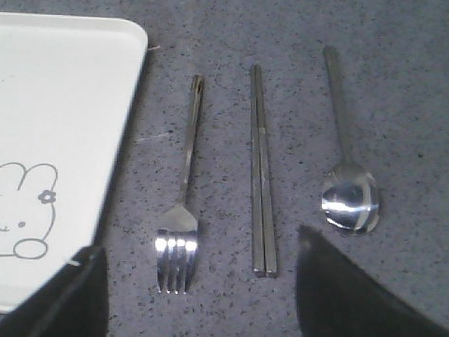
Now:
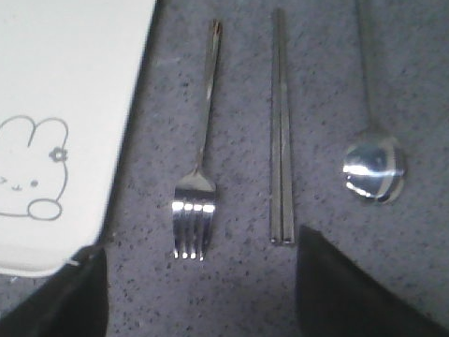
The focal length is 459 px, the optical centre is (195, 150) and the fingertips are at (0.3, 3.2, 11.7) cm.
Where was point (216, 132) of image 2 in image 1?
[199, 173]
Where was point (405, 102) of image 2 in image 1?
[376, 142]
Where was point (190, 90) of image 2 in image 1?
[174, 136]
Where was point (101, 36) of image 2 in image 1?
[92, 91]
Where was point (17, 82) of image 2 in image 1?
[10, 133]
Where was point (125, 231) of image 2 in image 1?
[109, 268]
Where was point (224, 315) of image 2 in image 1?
out of view
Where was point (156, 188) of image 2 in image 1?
[141, 226]
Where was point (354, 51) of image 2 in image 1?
[326, 99]
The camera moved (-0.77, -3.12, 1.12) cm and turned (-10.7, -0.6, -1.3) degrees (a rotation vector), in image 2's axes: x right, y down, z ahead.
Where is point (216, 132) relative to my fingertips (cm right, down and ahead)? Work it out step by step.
Match in image 1: (199, 173)
Lens distortion: small
Without the rotation = (199, 173) rotated by (10.7, 0.6, 1.3) degrees = (204, 87)
Shift in y = 87 − 132 = -45 px
Pixels from centre = 87 − 150 = -63 px
Depth = (focal length × move down − pixels from centre × move ahead) ÷ shift = (459 × (-3.12) − (-63) × 1.12) ÷ (-45) = (-1432.08 − (-70.56)) ÷ (-45) = -1361.52 ÷ (-45) = 30.3 cm
Right of the camera = (x − centre x) × depth ÷ focal length = (216 − 195) × 30.3 ÷ 459 = 1.4 cm
Down from the camera = (y − centre y) × depth ÷ focal length = (132 − 150) × 30.3 ÷ 459 = -1.2 cm
Offset = (right, down, depth) − fingertips = (1.4, -1.2, 30.3) − (0.3, 3.2, 11.7) = (1.1, -4.4, 18.6) cm
Would closing now pinch that exact spot? no
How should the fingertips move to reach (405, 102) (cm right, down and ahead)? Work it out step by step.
Match in image 1: (376, 142)
Lens distortion: small
Without the rotation = (376, 142) rotated by (10.7, 0.6, 1.3) degrees = (386, 59)
Shift in y = 59 − 102 = -43 px
Pixels from centre = 59 − 150 = -91 px
Depth = (focal length × move down − pixels from centre × move ahead) ÷ shift = (459 × (-3.12) − (-91) × 1.12) ÷ (-43) = (-1432.08 − (-101.92)) ÷ (-43) = -1330.16 ÷ (-43) = 30.9 cm
Right of the camera = (x − centre x) × depth ÷ focal length = (405 − 195) × 30.9 ÷ 459 = 14.1 cm
Down from the camera = (y − centre y) × depth ÷ focal length = (102 − 150) × 30.9 ÷ 459 = -3.2 cm
Offset = (right, down, depth) − fingertips = (14.1, -3.2, 30.9) − (0.3, 3.2, 11.7) = (13.8, -6.4, 19.2) cm
Would closing now pinch that exact spot? no
